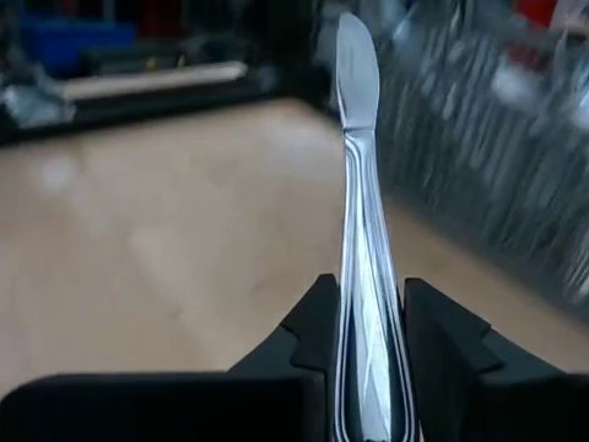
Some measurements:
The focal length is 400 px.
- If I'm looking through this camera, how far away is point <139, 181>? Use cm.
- about 40.3 cm
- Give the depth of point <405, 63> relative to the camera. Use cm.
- about 31.1 cm
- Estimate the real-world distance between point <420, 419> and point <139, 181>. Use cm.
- about 37.8 cm
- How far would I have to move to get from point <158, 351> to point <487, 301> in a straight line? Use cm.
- about 22.6 cm
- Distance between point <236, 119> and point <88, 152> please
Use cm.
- about 18.5 cm
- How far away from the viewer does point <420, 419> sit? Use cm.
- about 7.8 cm
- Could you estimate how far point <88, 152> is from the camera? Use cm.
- about 44.1 cm
